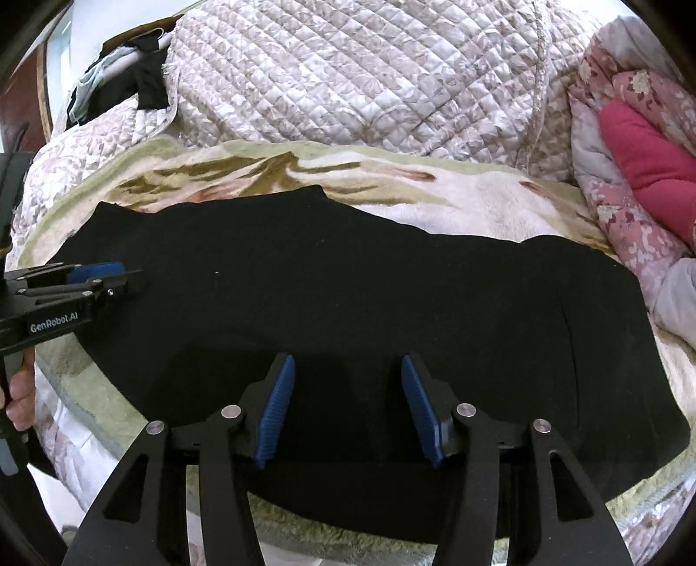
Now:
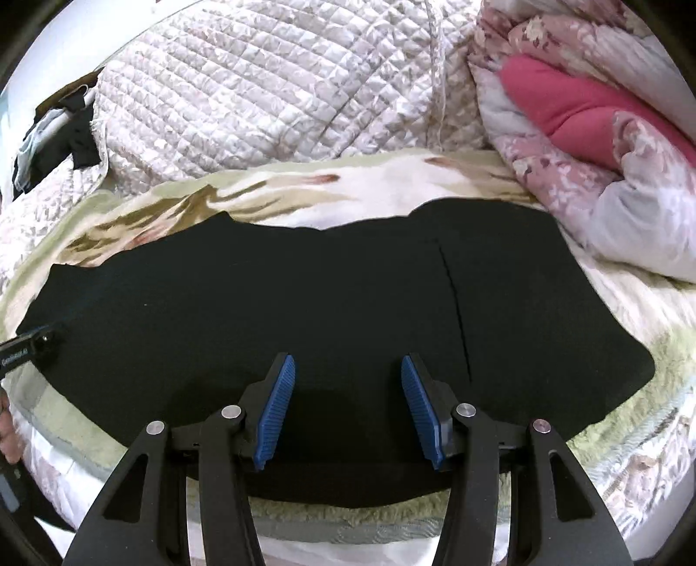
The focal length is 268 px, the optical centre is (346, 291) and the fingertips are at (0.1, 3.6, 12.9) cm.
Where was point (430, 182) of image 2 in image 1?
[527, 207]
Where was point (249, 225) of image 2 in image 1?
[348, 208]
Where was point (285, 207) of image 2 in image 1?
[385, 197]
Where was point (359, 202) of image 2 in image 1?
[460, 211]
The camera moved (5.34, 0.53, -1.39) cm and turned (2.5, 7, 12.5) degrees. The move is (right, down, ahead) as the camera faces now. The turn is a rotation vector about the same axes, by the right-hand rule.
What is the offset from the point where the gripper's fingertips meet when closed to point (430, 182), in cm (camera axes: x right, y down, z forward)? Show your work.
Match in image 1: (527, 207)
Lens distortion: too large to triangulate
Estimated depth ≈ 27.3 cm
Right of the camera ≈ 9.5 cm
Down from the camera ≈ -12.3 cm
From the fingertips = (right, down, depth) - fingertips = (9.5, -12.3, 27.3) - (0.1, 3.6, 12.9) = (9.4, -15.9, 14.4) cm
Between the fingers? no
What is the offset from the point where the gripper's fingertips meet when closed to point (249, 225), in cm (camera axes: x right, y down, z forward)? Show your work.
Match in image 1: (348, 208)
Lens distortion: too large to triangulate
Estimated depth ≈ 23.7 cm
Right of the camera ≈ -9.2 cm
Down from the camera ≈ -6.3 cm
From the fingertips = (right, down, depth) - fingertips = (-9.2, -6.3, 23.7) - (0.1, 3.6, 12.9) = (-9.3, -9.9, 10.8) cm
Between the fingers? no
